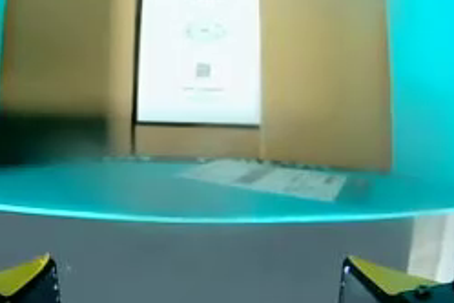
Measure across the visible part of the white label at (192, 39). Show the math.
True size: about 11.1 cm
Edges: (139, 39), (259, 39)
Size in the image = 259 - 139 = 120 px
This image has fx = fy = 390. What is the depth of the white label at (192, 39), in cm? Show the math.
Depth = focal length * true size / size in the image = 390 * 11.1 / 120 = 36.1 cm
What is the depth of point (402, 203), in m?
0.212
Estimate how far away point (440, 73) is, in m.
0.268
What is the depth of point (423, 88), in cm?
29.2
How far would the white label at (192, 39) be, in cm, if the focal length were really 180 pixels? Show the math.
Depth = focal length * true size / size in the image = 180 * 11.1 / 120 = 16.6 cm
